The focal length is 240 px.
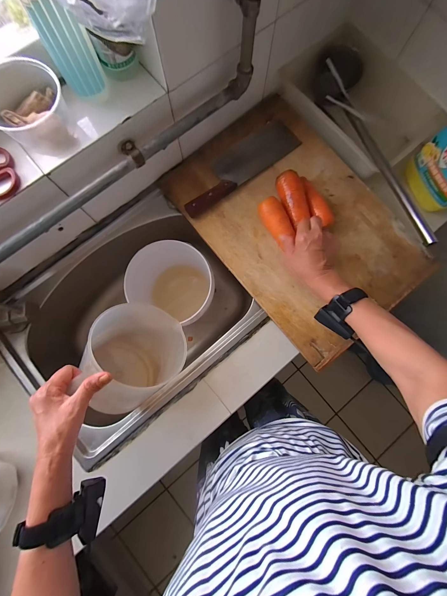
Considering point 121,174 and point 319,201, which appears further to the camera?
point 319,201

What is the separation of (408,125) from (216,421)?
84.1cm

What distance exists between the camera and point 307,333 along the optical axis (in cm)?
50.2

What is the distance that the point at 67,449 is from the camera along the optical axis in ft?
1.038

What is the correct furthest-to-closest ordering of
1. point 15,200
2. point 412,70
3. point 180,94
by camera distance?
point 412,70, point 180,94, point 15,200

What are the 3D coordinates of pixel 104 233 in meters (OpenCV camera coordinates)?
(-0.284, -0.153, 0.581)

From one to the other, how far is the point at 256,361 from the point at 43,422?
377 millimetres

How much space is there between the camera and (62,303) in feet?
1.979

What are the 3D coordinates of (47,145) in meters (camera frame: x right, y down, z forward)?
(-0.282, -0.244, 0.397)

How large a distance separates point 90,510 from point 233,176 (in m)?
0.662

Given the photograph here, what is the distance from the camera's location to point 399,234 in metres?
0.530

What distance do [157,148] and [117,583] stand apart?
1.638 metres

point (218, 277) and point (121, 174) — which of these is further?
point (218, 277)

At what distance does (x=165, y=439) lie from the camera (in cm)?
49.0

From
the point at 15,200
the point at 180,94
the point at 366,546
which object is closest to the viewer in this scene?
the point at 366,546

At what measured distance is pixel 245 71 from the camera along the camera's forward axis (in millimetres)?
442

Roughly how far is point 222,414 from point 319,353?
0.245m

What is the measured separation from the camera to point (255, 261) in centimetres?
53.3

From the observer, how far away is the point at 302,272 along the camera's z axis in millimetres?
427

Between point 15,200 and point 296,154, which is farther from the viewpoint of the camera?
point 296,154

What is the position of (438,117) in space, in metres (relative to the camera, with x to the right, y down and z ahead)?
(0.485, -0.403, 0.532)

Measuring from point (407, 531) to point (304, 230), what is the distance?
387 millimetres

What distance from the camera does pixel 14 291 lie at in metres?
0.539
